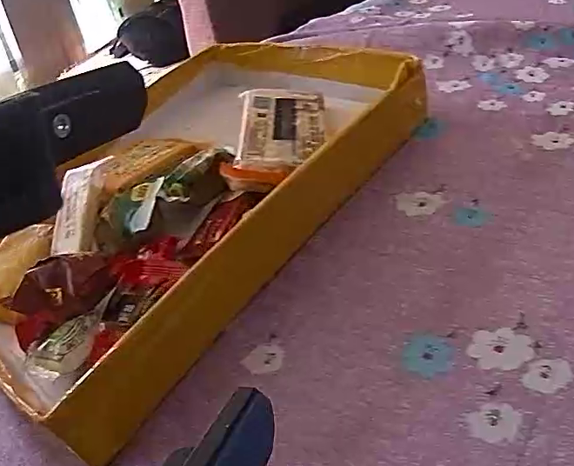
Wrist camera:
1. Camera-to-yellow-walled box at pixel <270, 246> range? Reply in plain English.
Estimated at 26.8 centimetres.
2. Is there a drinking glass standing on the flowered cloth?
No, there is no drinking glass on the flowered cloth.
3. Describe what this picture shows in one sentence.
A shallow yellow box with a white inside holds an assortment of wrapped snacks on a purple cloth with white and blue flowers, with dark gripper parts at the edges of the view.
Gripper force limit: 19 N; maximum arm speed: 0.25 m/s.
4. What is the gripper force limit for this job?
The gripper force limit is 19 N.
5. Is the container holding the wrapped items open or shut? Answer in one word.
Open
